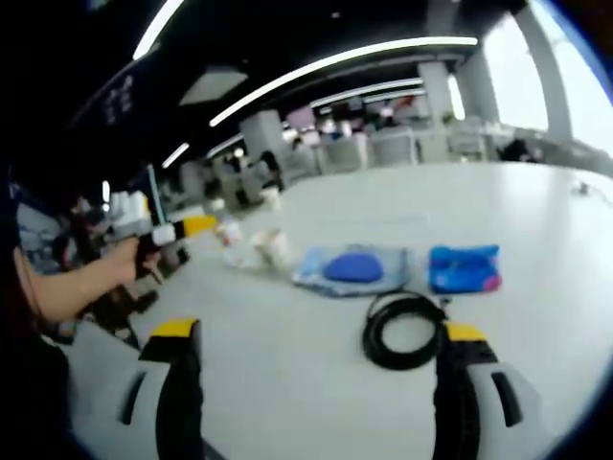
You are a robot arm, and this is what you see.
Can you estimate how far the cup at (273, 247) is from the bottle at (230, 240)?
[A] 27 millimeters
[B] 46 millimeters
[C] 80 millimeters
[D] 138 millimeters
[D] 138 millimeters
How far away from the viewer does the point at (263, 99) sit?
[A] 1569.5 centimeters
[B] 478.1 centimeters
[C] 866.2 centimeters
[B] 478.1 centimeters
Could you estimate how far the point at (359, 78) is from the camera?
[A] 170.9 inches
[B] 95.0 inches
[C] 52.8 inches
[A] 170.9 inches
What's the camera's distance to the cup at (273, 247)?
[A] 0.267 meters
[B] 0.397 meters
[B] 0.397 meters
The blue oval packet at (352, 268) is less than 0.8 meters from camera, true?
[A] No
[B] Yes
[B] Yes
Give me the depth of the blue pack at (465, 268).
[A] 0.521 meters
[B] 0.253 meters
[B] 0.253 meters
